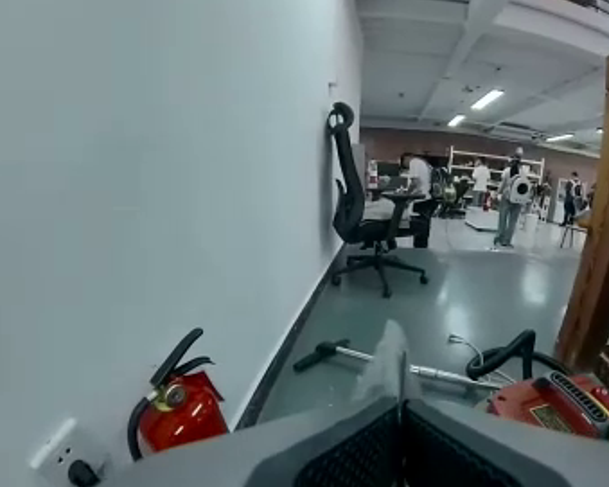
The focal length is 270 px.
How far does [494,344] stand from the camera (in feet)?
3.235

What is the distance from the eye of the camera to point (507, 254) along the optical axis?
2396 millimetres

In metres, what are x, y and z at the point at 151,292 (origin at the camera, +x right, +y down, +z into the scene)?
(-0.268, 0.077, 0.470)

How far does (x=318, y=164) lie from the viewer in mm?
1551

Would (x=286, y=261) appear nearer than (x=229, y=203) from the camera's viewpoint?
No

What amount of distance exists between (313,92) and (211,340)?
122.7 cm

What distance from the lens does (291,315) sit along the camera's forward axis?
119.2 cm

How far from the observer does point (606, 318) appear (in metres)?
0.561

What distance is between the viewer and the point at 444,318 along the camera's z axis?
1.254m

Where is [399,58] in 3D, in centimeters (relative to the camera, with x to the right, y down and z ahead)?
(120.4, -277.2, 345.4)

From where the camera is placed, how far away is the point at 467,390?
73.3 cm

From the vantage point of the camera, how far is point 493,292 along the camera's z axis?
1.520m

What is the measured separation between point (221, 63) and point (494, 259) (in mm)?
2682

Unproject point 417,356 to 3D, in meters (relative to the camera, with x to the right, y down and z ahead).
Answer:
(0.450, 0.476, 0.991)

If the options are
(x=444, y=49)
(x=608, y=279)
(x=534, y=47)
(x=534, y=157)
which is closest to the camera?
(x=608, y=279)

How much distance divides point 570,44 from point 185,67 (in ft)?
11.080

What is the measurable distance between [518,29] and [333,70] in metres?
2.015

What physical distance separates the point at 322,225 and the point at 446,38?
9.948 feet

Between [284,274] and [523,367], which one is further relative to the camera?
[284,274]

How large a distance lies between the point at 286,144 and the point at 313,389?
904 millimetres

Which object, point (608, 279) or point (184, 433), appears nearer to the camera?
point (184, 433)

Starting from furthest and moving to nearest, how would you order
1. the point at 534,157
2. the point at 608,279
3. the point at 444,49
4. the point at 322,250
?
the point at 534,157 > the point at 444,49 > the point at 322,250 > the point at 608,279

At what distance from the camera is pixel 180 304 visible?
539mm
